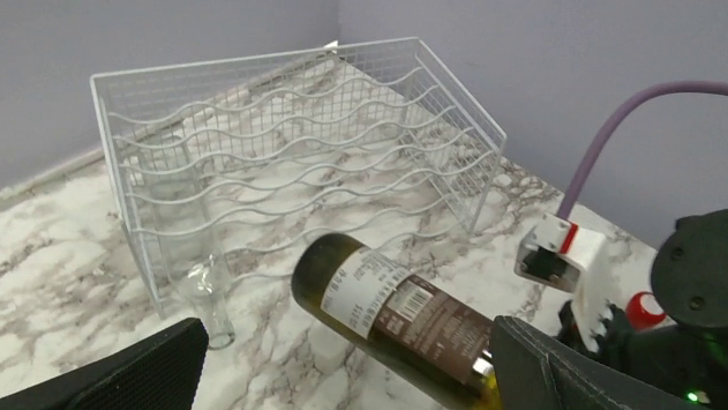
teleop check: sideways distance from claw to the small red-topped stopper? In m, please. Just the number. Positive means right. 0.275
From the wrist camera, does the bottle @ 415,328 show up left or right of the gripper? right
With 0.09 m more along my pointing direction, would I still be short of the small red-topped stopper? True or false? true
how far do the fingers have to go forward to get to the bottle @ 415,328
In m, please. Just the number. 0.114
